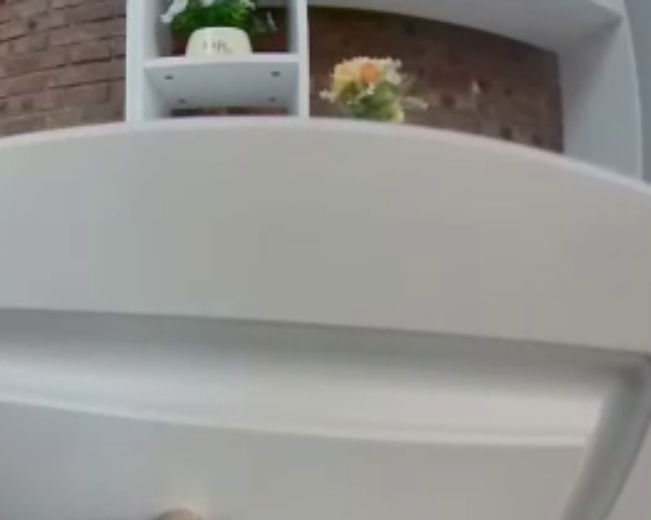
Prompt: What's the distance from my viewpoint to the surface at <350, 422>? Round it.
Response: Looks like 10 centimeters.

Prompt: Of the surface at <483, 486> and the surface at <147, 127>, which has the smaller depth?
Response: I'd say the surface at <147, 127>.

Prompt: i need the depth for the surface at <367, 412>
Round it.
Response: 10 centimeters from the camera.

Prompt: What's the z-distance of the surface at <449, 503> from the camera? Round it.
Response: I'd say 10 centimeters.

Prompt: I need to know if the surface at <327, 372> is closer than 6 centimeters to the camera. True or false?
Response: False.

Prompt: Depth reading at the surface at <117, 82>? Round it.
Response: Approximately 83 centimeters.

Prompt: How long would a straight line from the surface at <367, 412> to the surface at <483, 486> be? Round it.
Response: About 4 centimeters.

